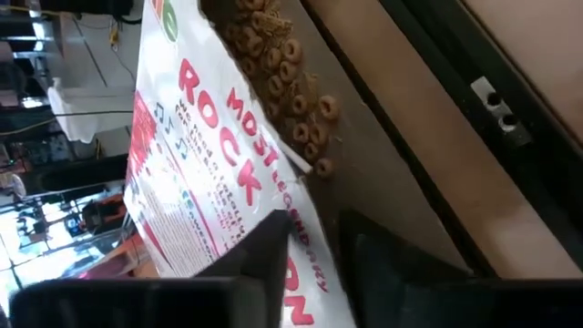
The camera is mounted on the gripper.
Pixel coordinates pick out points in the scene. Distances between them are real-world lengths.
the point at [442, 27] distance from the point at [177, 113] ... 5 inches
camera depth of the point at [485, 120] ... 5 inches
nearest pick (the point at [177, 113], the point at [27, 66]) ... The point at [177, 113]
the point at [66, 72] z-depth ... 153 inches
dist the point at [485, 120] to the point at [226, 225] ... 5 inches
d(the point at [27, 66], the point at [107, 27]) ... 101 inches
